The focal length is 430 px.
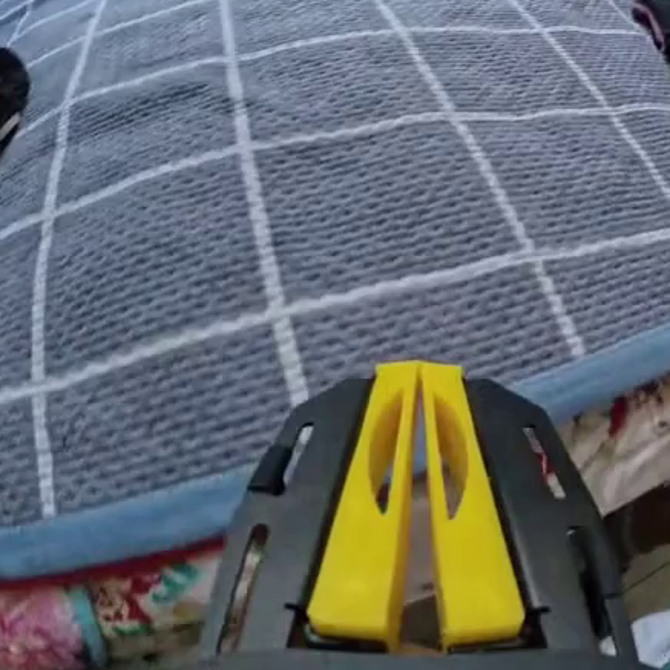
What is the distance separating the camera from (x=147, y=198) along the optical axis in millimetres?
320

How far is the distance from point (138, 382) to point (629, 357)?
1.048ft

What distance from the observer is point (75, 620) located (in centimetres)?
21.9

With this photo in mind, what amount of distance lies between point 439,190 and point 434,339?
0.395ft

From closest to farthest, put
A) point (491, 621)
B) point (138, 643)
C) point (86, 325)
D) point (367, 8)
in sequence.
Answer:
1. point (491, 621)
2. point (138, 643)
3. point (86, 325)
4. point (367, 8)

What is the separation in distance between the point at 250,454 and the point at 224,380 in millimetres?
49

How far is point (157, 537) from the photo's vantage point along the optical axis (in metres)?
0.222

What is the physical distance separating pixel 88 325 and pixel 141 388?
69 mm

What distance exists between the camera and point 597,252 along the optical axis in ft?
0.905

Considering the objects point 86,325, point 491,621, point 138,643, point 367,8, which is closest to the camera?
point 491,621

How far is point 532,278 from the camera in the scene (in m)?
0.270

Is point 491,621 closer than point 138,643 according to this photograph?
Yes

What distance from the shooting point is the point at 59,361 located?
10.82 inches

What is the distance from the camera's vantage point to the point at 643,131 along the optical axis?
32.5 cm

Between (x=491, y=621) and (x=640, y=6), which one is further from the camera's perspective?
(x=640, y=6)

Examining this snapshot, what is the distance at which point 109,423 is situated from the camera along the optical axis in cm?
25.5

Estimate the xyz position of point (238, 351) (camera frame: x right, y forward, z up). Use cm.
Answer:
(-6.0, 26.6, -1.0)

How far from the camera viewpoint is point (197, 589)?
8.65 inches

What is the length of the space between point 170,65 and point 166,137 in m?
0.122

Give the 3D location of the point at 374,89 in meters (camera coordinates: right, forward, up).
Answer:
(0.028, 0.357, 0.221)

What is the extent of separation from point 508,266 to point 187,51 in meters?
0.405

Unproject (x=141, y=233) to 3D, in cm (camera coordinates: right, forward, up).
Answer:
(-14.5, 30.6, 7.5)

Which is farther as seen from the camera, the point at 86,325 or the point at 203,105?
the point at 203,105
